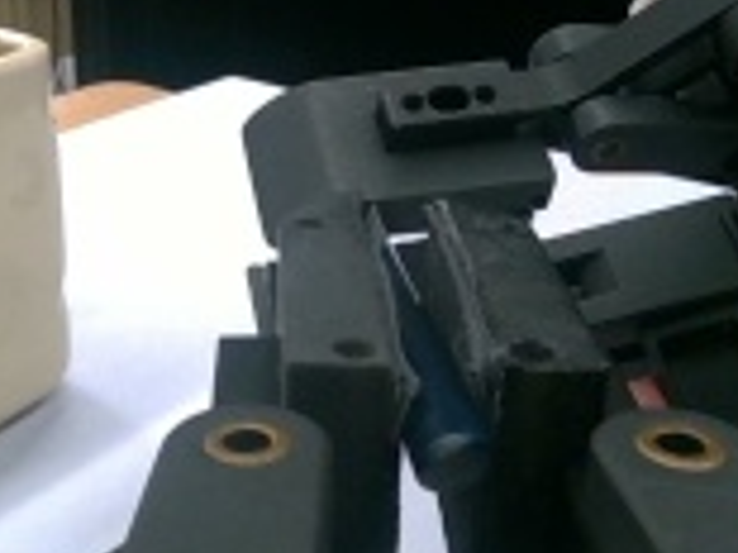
How far into the scene is the spot at column 126, row 502, counting from the camera? Measure in m. 0.275
Please report the distance between the lens and the spot at column 292, row 226. Measure in m. 0.109
The spot at column 21, row 331 vs the point @ column 445, row 421: is the first one farther from the camera? (yes/no) Yes.
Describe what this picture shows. A dark gripper's two jaws are close around a slim dark blue object above a white surface, with a cream-coloured container at the left and other dark mechanical parts behind.
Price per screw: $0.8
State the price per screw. $0.8
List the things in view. Dark gripper jaws, a slim dark blue object, a cream-coloured container, a white surface and other dark mechanical parts.
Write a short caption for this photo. Robot gripper around a dark blue object
